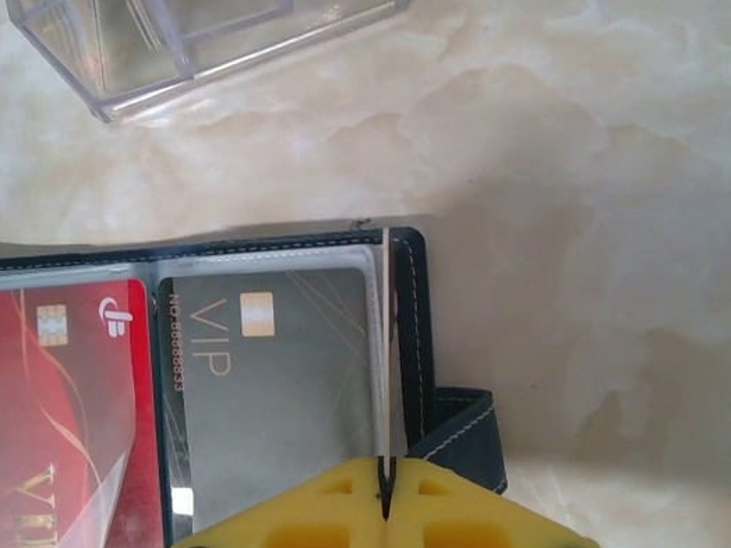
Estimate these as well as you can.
The camera sees the surface at [83, 214] at a depth of seventeen centimetres.
The image puts the surface at [309, 545] at a depth of seven centimetres.
The surface at [385, 188] sits fourteen centimetres from the camera.
The Euclidean distance from the surface at [388, 527] to the surface at [253, 286] measures eight centimetres.
From where the picture was taken, the surface at [310, 449] is about thirteen centimetres away.
The surface at [501, 258] appears at a camera distance of fourteen centimetres.
The nearer to the camera, of the surface at [253, 286] and the surface at [388, 527], is the surface at [388, 527].
